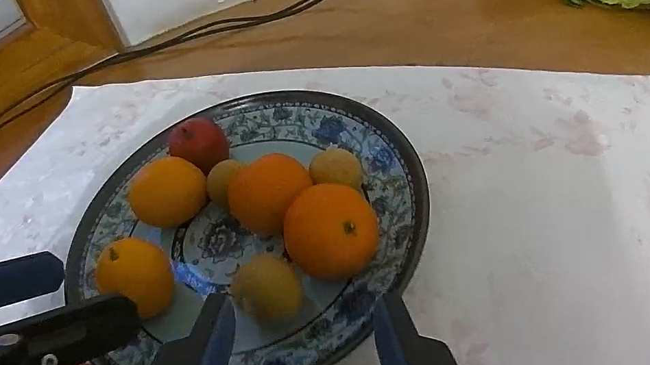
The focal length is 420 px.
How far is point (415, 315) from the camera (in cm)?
15.0
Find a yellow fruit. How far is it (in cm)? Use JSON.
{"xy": [132, 269], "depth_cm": 16.0}
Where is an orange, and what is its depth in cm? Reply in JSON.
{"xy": [330, 229], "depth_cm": 14.6}
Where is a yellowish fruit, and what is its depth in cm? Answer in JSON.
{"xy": [334, 167], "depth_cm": 17.7}
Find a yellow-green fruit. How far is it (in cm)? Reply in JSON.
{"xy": [265, 287], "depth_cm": 14.6}
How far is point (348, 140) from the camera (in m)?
0.21
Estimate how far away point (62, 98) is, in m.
0.41
